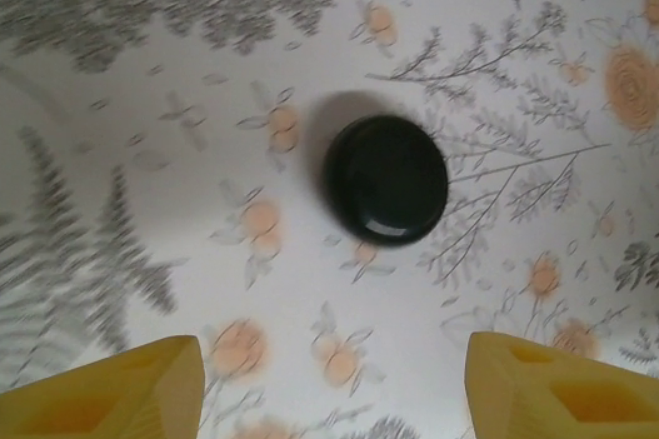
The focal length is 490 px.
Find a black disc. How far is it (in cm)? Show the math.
Position in the image: (387, 180)
Endpoints: (339, 133), (433, 226)
Apparent size = sqrt((433 - 339)**2 + (226 - 133)**2) = 132 px
Actual size ~ 4.8 cm
Depth = focal length * actual size / apparent size = 490 * 4.8 / 132 = 17.8 cm
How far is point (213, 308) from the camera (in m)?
0.16
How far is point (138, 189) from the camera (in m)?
0.16
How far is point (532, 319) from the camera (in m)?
0.21
